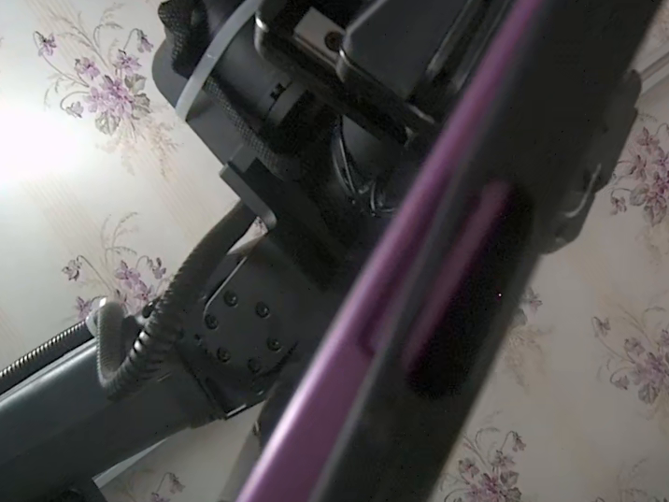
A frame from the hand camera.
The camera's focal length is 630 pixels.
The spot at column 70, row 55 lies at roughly 73.0 cm from the camera.
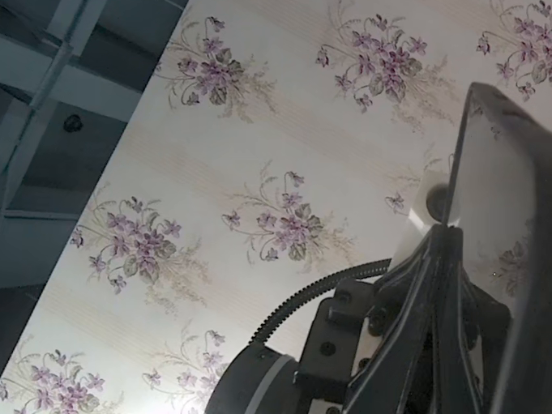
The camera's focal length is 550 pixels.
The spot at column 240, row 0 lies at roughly 78.7 cm from the camera.
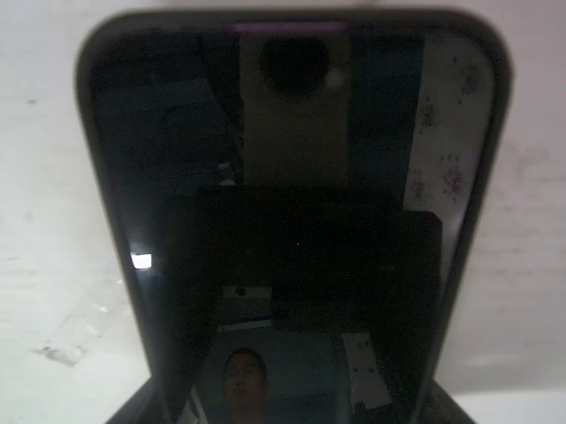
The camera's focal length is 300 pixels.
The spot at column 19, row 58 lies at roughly 6.9 cm from the camera.
